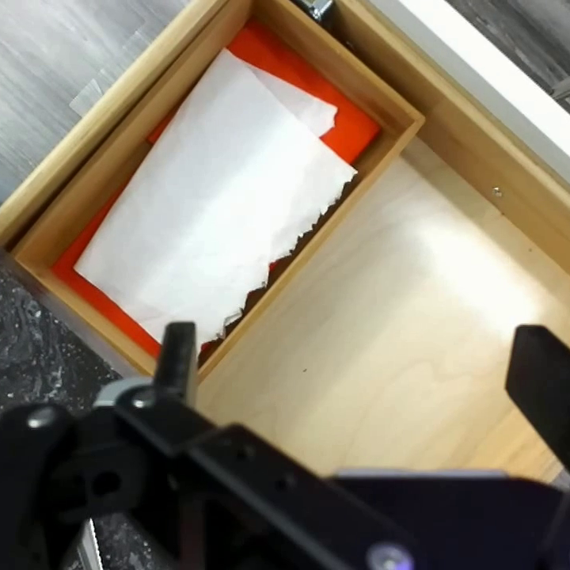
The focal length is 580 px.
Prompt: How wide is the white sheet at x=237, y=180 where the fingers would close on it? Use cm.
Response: 11.9 centimeters

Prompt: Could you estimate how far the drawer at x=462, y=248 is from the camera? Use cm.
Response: 45.3 centimeters

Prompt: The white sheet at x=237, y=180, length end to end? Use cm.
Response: 19.1 centimeters

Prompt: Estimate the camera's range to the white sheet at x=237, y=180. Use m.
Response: 0.429 meters

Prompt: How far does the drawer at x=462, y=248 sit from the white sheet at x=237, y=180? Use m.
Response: 0.183 meters

